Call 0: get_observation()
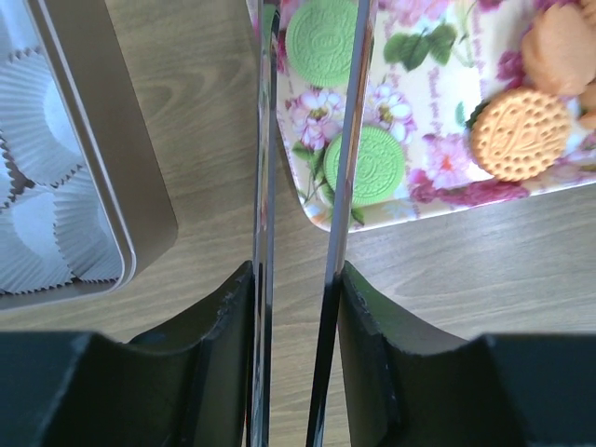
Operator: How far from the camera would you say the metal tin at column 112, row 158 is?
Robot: 0.184 m.
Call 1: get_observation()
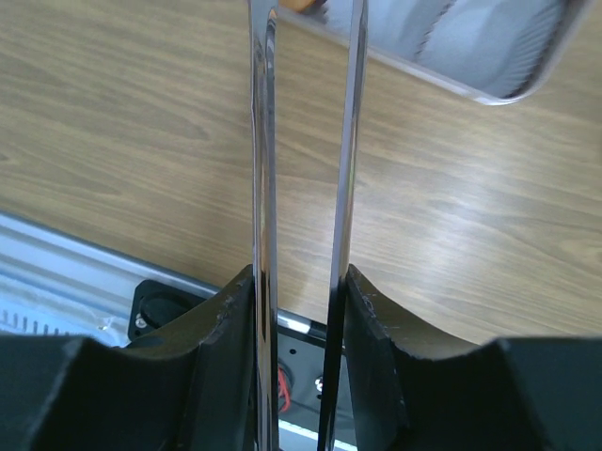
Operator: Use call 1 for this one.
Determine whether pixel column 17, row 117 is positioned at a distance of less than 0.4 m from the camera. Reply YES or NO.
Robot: YES.
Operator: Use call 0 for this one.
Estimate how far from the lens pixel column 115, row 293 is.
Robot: 0.261 m.
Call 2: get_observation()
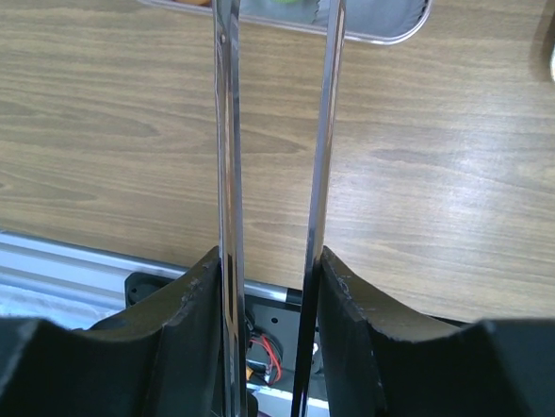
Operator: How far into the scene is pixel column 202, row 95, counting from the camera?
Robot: 0.286 m.
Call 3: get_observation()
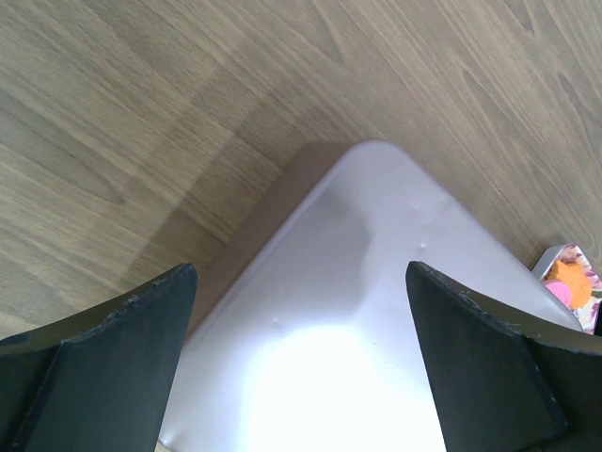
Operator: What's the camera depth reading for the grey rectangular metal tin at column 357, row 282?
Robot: 0.172 m.
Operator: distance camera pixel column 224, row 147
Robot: 0.214 m.
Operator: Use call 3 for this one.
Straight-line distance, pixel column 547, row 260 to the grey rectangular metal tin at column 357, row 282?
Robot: 0.284 m.
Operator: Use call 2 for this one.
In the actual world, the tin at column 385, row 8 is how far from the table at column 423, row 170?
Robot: 0.116 m.
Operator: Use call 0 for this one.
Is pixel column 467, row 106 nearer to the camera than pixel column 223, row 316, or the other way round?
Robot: Pixel column 223, row 316.
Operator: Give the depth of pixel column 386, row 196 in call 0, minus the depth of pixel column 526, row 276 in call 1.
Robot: -0.077 m.
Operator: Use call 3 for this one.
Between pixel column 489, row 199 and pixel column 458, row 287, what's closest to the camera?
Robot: Pixel column 458, row 287.
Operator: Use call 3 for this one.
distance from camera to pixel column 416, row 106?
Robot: 0.265 m.
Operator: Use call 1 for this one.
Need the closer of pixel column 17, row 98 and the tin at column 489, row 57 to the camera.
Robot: The tin at column 489, row 57.
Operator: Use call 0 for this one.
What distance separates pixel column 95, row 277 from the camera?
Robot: 0.222 m.
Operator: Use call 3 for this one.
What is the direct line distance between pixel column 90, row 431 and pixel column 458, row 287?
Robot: 0.104 m.
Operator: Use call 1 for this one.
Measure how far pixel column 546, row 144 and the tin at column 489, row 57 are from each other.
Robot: 0.074 m.
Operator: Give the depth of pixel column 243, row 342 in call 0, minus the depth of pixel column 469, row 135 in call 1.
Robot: -0.147 m.
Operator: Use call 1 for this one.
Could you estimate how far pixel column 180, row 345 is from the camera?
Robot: 0.071 m.
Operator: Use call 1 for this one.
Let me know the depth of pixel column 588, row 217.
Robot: 0.265 m.
